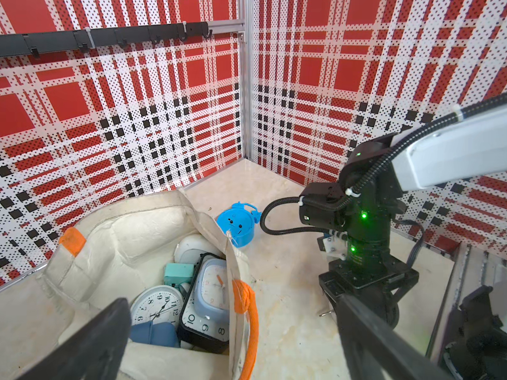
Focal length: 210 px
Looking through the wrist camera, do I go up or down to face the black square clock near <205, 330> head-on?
Down.

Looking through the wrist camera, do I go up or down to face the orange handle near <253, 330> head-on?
Down.

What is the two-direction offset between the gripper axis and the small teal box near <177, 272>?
Left: 116 mm, down: 263 mm.

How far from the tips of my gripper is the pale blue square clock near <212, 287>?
Approximately 296 mm.

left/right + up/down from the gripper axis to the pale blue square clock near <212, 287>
Left: 35 mm, down: 221 mm.

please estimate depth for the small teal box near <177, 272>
Approximately 451 mm.

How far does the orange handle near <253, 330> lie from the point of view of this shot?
Approximately 286 mm.

